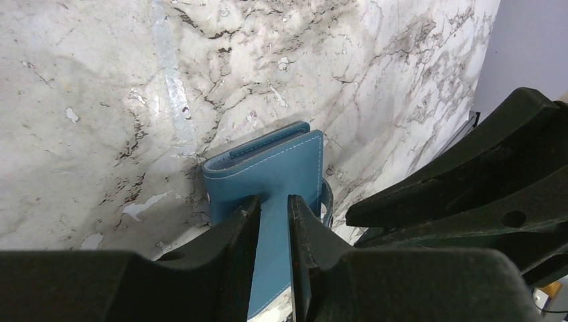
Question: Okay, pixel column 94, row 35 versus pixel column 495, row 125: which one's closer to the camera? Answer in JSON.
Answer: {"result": "pixel column 94, row 35"}

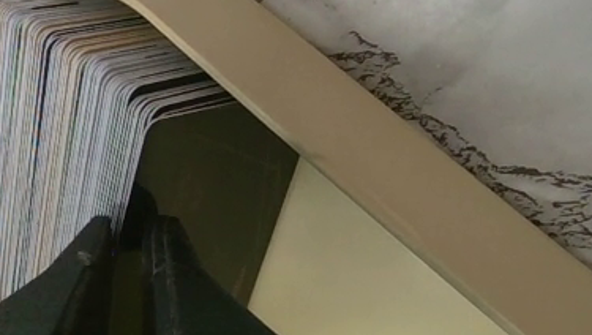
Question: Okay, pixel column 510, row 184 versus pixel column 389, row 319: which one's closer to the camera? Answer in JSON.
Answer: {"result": "pixel column 510, row 184"}

